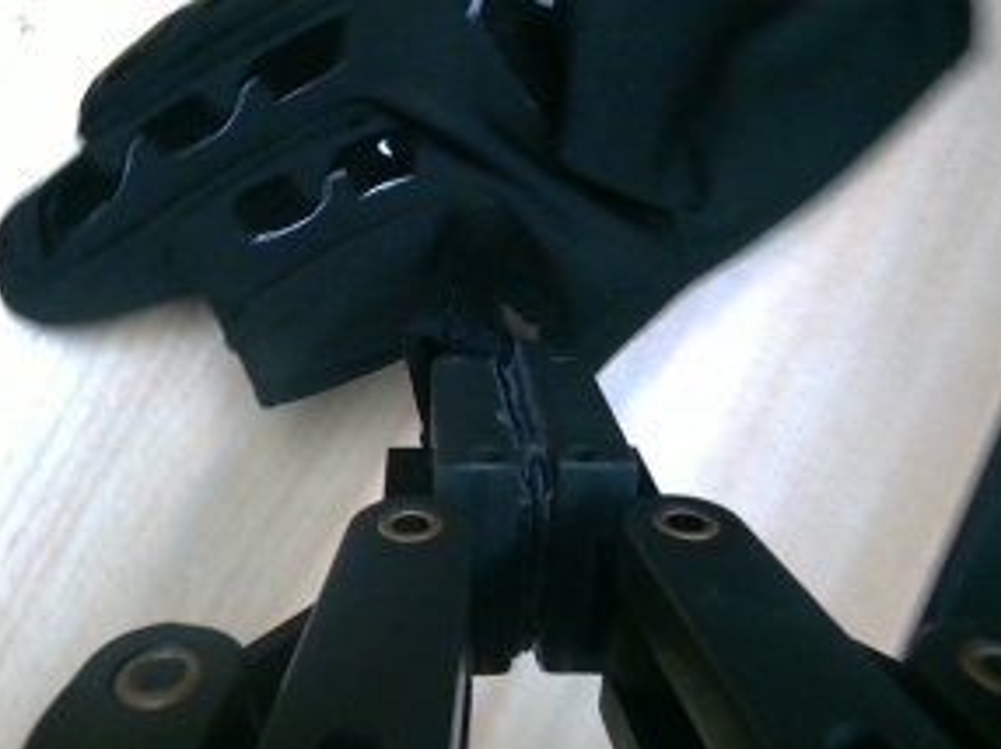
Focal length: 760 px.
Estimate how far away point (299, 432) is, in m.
0.16
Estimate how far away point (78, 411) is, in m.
0.15
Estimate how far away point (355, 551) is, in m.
0.07
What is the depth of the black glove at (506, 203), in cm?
15.7
